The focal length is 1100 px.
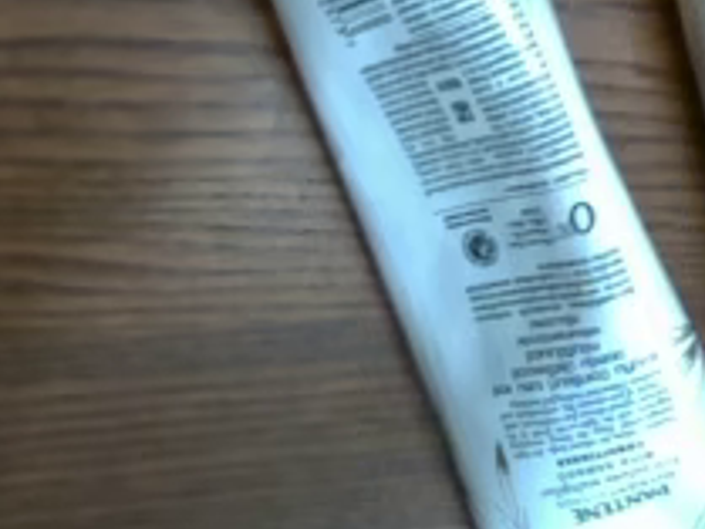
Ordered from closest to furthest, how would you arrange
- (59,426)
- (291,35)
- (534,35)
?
(534,35)
(291,35)
(59,426)

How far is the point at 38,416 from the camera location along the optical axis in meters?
0.241

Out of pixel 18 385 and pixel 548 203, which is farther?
pixel 18 385

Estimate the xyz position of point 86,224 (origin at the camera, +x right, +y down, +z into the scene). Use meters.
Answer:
(-0.052, -0.008, 0.239)

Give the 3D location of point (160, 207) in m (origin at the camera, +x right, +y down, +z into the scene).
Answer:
(-0.038, -0.011, 0.240)

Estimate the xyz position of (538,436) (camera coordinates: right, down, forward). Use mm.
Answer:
(39, 36, 225)

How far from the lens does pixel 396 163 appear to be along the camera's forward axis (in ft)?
0.730

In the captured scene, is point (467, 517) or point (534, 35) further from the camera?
point (467, 517)

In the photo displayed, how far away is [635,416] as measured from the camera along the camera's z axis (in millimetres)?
215

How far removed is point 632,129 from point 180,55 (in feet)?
0.328

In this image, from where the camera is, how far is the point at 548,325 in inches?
8.49

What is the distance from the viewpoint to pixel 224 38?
0.783 feet

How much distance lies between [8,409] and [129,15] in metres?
0.084

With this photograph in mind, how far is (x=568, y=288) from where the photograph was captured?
0.689 ft

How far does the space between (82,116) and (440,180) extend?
0.239 feet

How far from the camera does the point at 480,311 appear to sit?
226mm

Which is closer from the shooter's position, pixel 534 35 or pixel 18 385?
pixel 534 35

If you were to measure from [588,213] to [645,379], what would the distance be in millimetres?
37

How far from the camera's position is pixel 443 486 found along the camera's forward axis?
0.837 feet

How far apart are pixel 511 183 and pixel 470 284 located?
1.05 inches

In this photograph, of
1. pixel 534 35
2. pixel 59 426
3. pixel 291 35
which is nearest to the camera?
pixel 534 35

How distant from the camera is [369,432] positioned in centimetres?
25.1

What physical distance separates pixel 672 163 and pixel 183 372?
0.397ft
